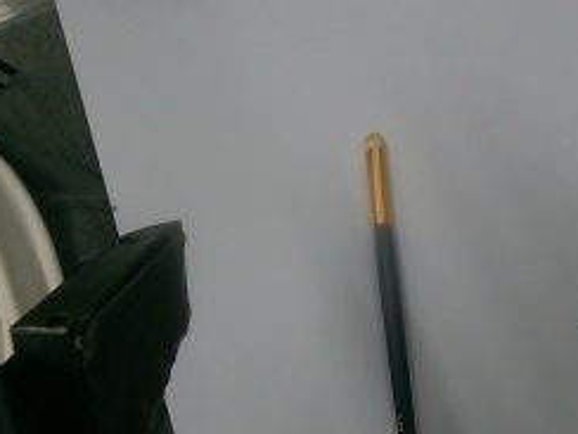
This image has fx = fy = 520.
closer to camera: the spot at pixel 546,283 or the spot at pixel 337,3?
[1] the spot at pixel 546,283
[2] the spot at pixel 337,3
[1]
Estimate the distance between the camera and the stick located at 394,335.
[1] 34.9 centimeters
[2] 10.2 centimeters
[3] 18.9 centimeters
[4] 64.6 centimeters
[3]
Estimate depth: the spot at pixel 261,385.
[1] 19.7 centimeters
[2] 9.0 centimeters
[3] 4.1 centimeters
[1]
